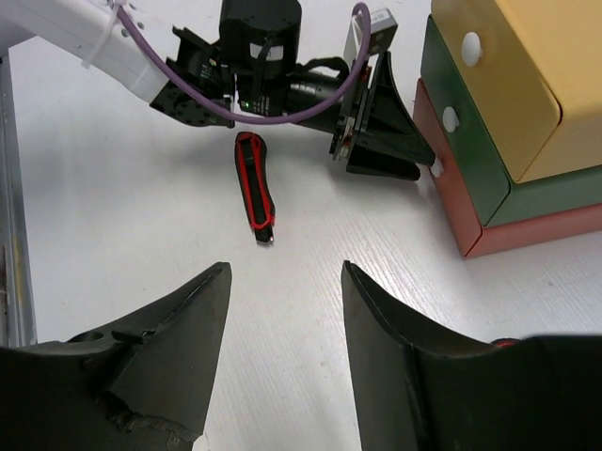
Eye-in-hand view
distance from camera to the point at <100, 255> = 45.0 cm
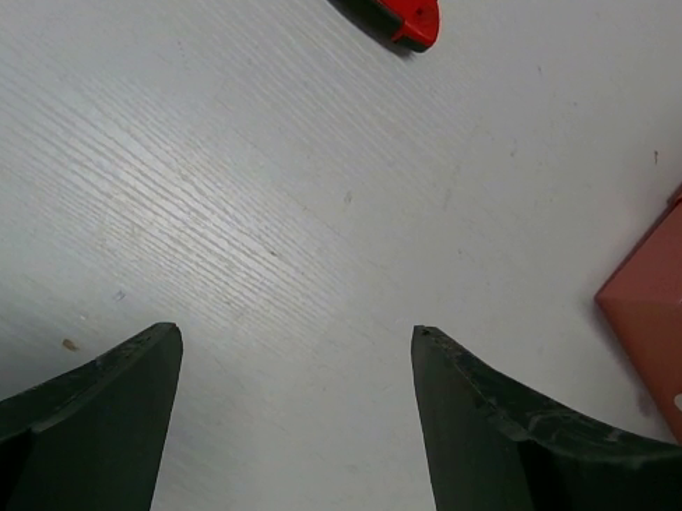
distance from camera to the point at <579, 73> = 37.5 cm
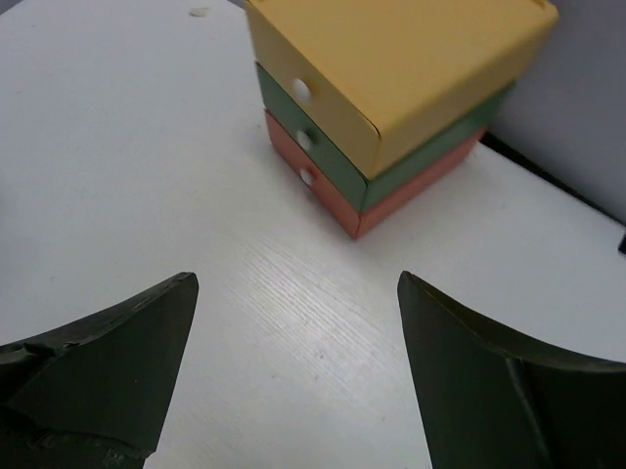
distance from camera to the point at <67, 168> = 52.7 cm
